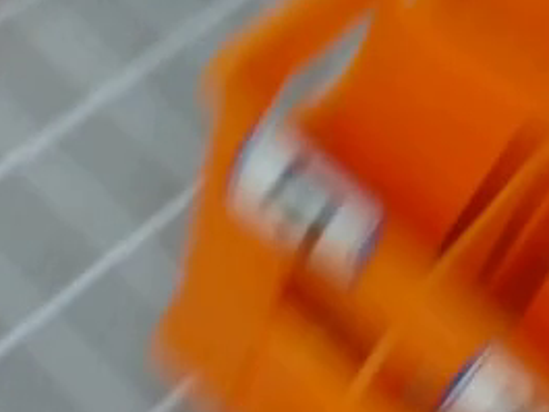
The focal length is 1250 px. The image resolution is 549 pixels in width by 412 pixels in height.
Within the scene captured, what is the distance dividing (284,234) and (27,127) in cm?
15.6

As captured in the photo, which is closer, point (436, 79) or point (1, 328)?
point (436, 79)

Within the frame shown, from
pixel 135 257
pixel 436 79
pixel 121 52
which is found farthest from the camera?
pixel 121 52

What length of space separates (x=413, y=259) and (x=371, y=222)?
0.013 metres

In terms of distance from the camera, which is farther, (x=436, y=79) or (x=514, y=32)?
(x=514, y=32)

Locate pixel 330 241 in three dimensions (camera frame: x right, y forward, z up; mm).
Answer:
(13, 289, -8)

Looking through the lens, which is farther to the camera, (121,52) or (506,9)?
(121,52)

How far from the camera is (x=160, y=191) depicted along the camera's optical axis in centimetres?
42.2

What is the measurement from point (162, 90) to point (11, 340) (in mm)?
110

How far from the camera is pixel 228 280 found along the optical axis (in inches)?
13.47

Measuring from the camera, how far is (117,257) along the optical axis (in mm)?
406

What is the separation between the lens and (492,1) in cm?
37.7

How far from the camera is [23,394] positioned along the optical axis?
0.375 m

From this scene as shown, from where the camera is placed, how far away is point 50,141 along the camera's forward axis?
425 mm

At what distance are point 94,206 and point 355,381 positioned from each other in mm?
125

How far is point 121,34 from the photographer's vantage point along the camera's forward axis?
1.488 feet

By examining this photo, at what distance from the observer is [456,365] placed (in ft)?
0.916

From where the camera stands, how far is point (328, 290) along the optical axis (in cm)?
32.7

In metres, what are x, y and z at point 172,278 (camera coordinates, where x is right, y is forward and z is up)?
(-0.033, 0.407, -0.024)

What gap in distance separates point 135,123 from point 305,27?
0.137 m

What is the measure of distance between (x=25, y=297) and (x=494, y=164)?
0.498ft

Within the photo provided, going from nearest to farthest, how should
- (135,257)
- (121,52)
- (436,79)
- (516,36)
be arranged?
(436,79) < (516,36) < (135,257) < (121,52)

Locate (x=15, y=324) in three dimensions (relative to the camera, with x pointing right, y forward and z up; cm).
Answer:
(-8.0, 38.7, -3.7)
